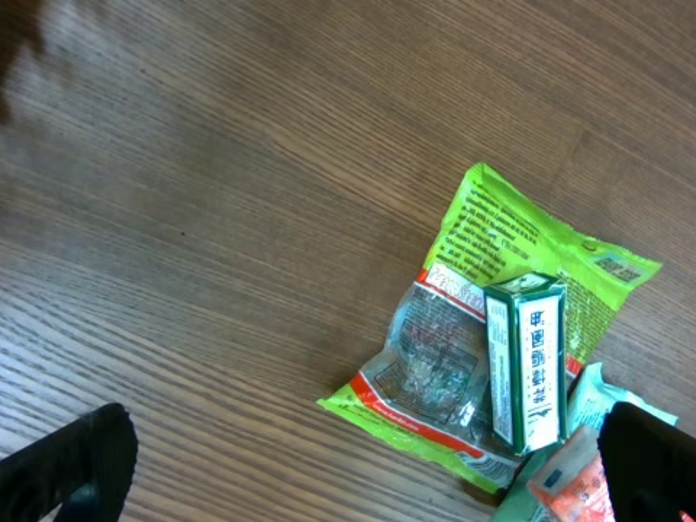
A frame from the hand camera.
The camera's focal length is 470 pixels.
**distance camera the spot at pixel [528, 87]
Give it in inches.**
10.5 inches

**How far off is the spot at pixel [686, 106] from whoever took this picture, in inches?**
11.1 inches

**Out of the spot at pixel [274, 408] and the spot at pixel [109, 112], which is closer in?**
the spot at pixel [109, 112]

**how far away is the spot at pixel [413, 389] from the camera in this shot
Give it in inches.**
9.8 inches

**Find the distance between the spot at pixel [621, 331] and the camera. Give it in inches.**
11.9 inches

